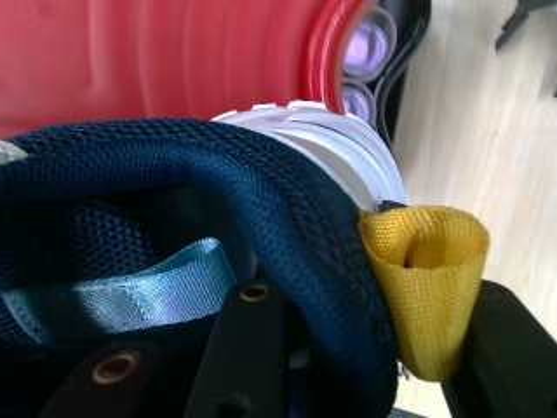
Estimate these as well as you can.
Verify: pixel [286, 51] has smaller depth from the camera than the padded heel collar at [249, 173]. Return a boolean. False
